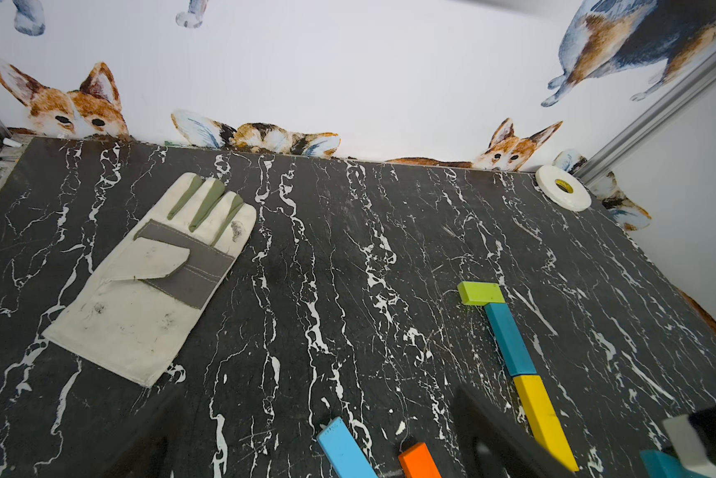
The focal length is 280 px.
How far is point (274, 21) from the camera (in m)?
0.374
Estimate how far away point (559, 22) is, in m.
0.420
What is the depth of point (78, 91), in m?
0.402
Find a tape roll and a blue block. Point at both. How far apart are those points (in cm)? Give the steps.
Tape roll: at (560, 187), depth ≈ 62.5 cm
Blue block: at (357, 474), depth ≈ 25.8 cm
Gap across the image ≈ 60.2 cm
Depth gap = 62.5 − 25.8 = 36.7 cm
Total distance = √(gap across the image² + depth gap²) = √(60.2² + 36.7²) = 70.5 cm
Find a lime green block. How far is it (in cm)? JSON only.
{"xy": [478, 293], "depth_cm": 40.2}
